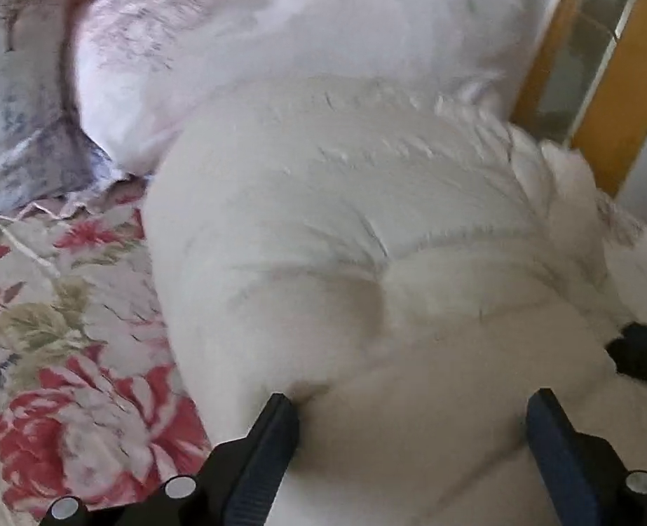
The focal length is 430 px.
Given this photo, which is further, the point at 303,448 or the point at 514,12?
the point at 514,12

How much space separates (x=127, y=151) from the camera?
316 millimetres

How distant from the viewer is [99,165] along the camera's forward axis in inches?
13.19

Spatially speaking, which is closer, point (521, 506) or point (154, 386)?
point (521, 506)

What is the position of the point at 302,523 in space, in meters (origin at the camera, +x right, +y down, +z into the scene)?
(-0.009, 0.070, 0.102)

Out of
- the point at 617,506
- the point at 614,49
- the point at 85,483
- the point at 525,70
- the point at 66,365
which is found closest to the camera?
the point at 617,506

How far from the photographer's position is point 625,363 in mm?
189

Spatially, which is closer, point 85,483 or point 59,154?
point 85,483

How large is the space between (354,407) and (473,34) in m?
0.434

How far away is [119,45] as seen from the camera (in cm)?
28.1

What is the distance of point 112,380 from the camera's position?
20.5 cm

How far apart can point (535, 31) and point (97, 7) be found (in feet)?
2.397

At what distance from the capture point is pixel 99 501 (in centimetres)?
15.4

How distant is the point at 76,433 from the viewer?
17.7cm

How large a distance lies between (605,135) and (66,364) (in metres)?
1.801

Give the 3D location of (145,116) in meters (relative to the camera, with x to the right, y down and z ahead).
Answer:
(-0.144, -0.114, 0.308)

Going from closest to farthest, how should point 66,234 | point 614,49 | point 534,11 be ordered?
point 66,234 < point 534,11 < point 614,49

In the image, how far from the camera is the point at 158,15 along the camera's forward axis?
0.922 ft

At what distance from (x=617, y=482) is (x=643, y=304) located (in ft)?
1.275

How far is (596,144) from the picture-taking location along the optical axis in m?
1.431

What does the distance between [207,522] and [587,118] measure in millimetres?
1831

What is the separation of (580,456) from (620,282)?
0.389m

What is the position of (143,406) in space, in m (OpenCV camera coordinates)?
(-0.094, 0.069, 0.198)
